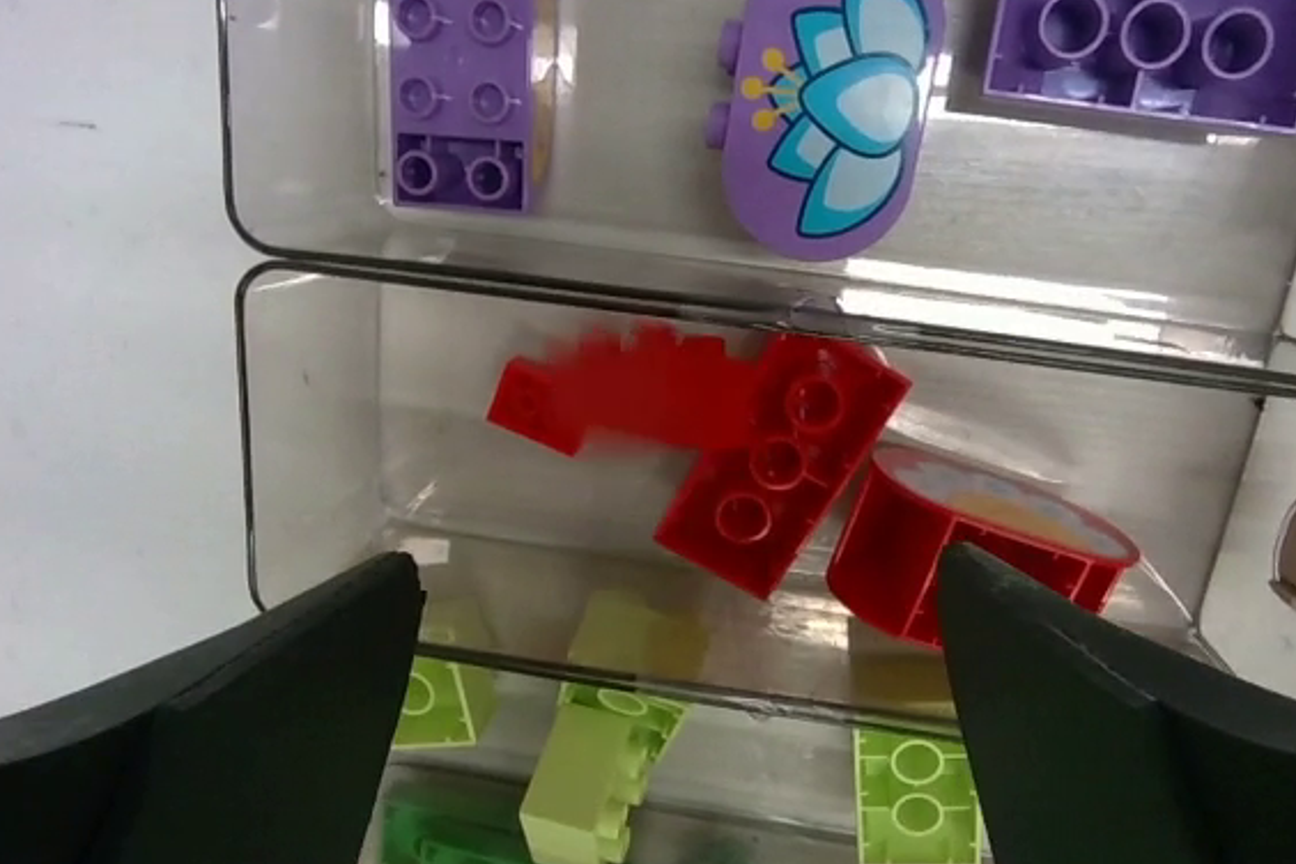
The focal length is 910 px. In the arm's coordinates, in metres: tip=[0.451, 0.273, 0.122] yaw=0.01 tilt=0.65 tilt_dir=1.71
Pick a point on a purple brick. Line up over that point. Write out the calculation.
Purple brick: pixel (1108, 24)
Where the gripper would land: (712, 468)
Error right in the picture ≈ 0.079 m
Error up in the picture ≈ 0.093 m
Picture right, in the arm's axes = (cos(yaw), sin(yaw)) = (cos(0.01), sin(0.01)) = (1.000, 0.010)
Picture up, in the arm's axes = (-sin(yaw), cos(yaw)) = (-0.010, 1.000)
Move = error right × picture right + error up × picture up = 0.079 × (1.000, 0.010) + 0.093 × (-0.010, 1.000) = (0.078, 0.094) m
Target = tip + move = (0.451, 0.273) + (0.078, 0.094) = (0.529, 0.367) m
Length of the move = √(0.078² + 0.094²) = 0.122 m
Lined up before the move (within 0.02 m)? 0.122 ≥ 0.02, so no
